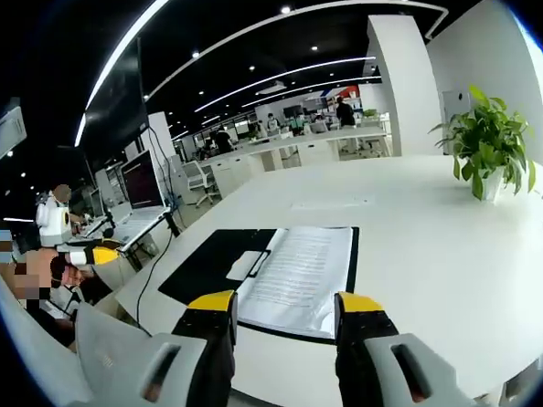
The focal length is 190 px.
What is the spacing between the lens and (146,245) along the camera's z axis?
189.8 cm

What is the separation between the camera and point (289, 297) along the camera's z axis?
31.6 centimetres

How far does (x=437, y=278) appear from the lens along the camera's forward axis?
23.5 centimetres

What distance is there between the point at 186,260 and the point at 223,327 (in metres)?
0.55

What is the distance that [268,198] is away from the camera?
2.769 ft

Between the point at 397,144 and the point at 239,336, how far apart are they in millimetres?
3047

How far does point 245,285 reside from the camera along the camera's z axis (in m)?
0.38

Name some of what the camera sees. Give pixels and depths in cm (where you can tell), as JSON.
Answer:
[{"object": "potted plant", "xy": [488, 144]}, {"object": "pages", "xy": [296, 275], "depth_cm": 36.5}]

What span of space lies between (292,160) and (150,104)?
3899 mm

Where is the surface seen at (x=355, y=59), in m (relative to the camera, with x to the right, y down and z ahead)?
(2.118, -3.833, 3.672)

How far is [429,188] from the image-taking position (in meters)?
0.53

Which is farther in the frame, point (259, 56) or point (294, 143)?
point (259, 56)

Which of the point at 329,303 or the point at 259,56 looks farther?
the point at 259,56

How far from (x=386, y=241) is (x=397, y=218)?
0.356 ft

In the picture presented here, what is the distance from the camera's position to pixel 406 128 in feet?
6.70

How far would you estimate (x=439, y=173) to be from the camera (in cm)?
60.2

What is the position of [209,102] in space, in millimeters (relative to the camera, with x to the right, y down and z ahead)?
(-1849, -2995, 4959)
